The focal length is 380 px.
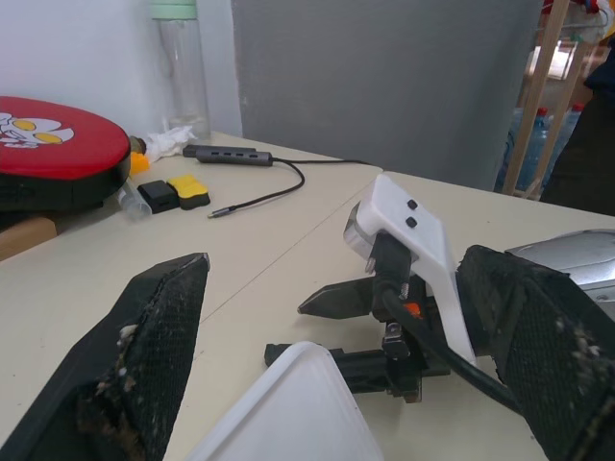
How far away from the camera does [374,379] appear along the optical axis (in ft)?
0.664

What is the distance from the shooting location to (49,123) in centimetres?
44.6

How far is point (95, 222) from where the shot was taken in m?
0.451

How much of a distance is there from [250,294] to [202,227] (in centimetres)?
14.2

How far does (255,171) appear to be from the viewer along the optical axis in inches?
23.14

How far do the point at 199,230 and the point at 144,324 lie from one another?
384 mm

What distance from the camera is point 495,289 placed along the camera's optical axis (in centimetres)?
8.6

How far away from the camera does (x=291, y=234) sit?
0.426 metres

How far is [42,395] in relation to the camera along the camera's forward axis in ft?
0.185

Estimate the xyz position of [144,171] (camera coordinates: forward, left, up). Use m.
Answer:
(0.583, 0.251, 0.094)

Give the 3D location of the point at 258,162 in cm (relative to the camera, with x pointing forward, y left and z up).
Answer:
(59.9, 7.6, 10.9)

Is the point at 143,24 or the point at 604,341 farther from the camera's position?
the point at 143,24

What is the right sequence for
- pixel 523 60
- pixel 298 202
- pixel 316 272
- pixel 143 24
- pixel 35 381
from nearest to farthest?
1. pixel 35 381
2. pixel 316 272
3. pixel 298 202
4. pixel 143 24
5. pixel 523 60

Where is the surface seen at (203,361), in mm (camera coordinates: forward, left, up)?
(272, 75, -94)

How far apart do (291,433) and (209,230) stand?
0.309 metres

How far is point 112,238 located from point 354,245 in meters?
0.336

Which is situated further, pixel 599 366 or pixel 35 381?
pixel 35 381

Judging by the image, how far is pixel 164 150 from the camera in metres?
0.637

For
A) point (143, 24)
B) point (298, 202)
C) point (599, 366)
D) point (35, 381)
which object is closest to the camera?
point (599, 366)

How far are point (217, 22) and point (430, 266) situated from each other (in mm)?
746

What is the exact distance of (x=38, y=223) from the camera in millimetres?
406

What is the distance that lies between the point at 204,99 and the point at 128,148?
235mm

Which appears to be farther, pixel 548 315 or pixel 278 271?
pixel 278 271
